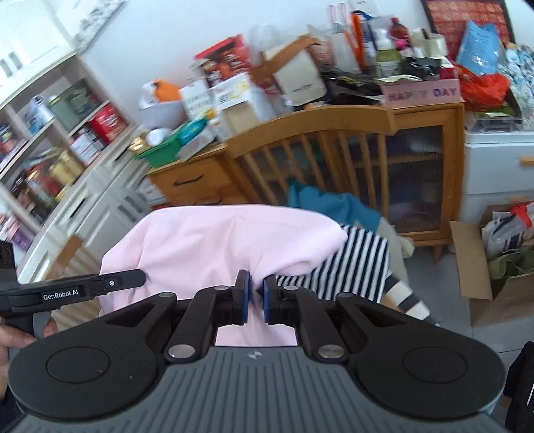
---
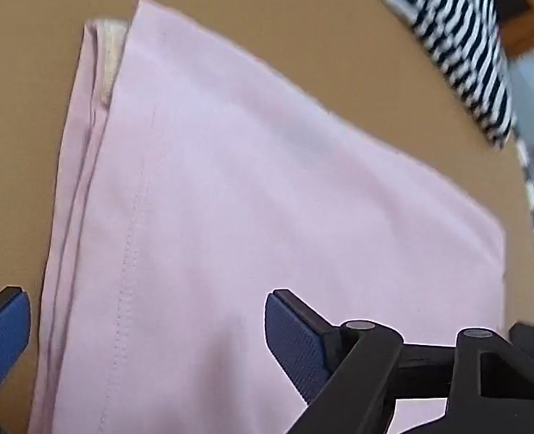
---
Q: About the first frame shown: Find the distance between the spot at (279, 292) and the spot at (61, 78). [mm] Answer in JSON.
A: {"estimate_mm": 1793}
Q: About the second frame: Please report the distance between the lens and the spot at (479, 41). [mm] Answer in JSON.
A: {"estimate_mm": 476}
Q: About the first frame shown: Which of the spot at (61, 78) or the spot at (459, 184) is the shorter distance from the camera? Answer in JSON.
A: {"estimate": "spot at (459, 184)"}
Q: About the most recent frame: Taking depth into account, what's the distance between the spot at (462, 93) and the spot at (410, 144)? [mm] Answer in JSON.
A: {"estimate_mm": 129}
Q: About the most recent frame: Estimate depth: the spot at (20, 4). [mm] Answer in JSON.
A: {"estimate_mm": 187}
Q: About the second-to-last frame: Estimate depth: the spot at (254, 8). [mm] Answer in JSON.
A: {"estimate_mm": 803}
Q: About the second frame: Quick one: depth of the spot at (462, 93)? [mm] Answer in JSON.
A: {"estimate_mm": 453}
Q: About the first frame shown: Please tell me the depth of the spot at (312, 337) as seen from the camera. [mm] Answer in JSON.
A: {"estimate_mm": 63}
